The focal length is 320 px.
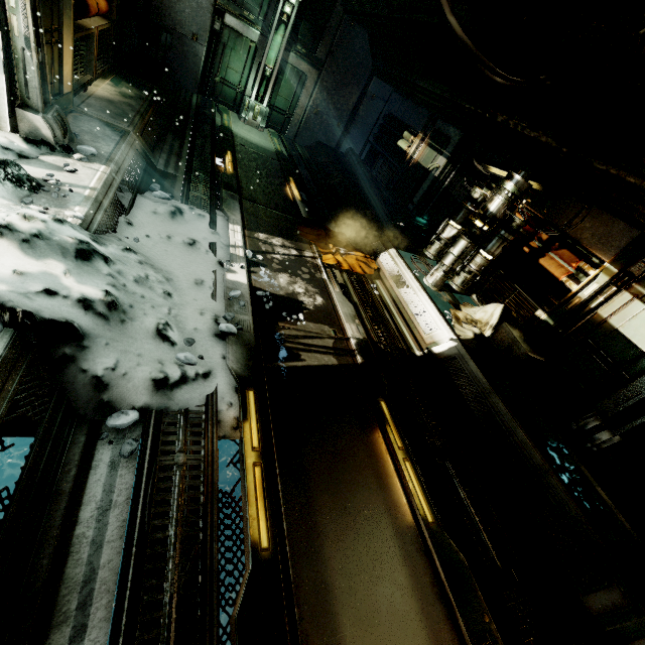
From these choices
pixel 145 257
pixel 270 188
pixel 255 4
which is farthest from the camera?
pixel 255 4

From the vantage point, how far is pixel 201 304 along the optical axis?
3.81 metres

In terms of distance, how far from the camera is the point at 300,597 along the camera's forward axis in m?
2.28

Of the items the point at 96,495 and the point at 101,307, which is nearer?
the point at 96,495

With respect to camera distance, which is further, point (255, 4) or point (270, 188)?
point (255, 4)

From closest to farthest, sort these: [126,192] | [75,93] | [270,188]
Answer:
[126,192] < [75,93] < [270,188]

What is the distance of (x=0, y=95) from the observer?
346 centimetres

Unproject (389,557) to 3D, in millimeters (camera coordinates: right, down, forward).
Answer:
(576, 2021, 2770)

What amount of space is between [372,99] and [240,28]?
16.4 feet

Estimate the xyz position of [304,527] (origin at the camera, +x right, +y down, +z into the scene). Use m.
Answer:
(-0.14, 1.67, 2.63)

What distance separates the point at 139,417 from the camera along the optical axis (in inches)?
104

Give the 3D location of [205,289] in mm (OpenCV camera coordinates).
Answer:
(-1475, -411, 4051)

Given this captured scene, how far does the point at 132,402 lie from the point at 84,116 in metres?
4.98

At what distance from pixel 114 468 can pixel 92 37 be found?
7411 mm

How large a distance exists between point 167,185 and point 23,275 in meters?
3.75

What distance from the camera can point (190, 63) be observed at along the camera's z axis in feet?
33.8

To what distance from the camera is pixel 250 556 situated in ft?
7.47

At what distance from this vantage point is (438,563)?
9.49 feet

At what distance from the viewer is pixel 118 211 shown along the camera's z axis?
4105mm

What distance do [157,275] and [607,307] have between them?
22.0ft

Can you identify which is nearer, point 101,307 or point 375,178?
point 101,307

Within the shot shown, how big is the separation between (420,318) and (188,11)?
11311mm

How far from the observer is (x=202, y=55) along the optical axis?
10.2 m
